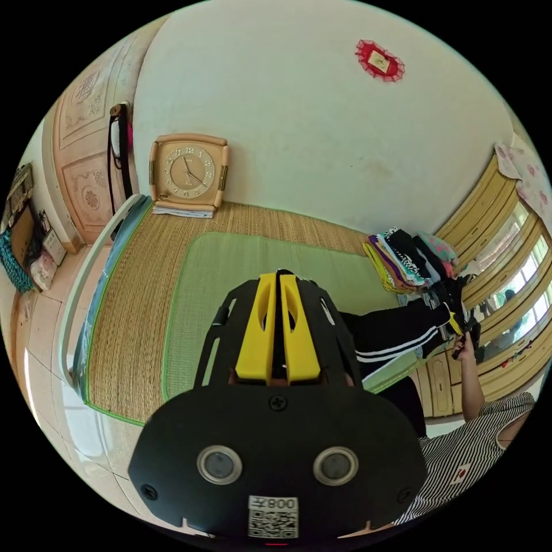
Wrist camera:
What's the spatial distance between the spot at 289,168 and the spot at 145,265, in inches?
Close to 33.0 in.
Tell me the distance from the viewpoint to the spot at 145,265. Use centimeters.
Around 52.0 cm.
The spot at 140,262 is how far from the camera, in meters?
0.516 m from the camera.
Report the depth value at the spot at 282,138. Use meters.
0.596 m, roughly.
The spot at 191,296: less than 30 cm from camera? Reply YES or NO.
NO
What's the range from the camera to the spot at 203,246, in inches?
I'd say 26.0 in.
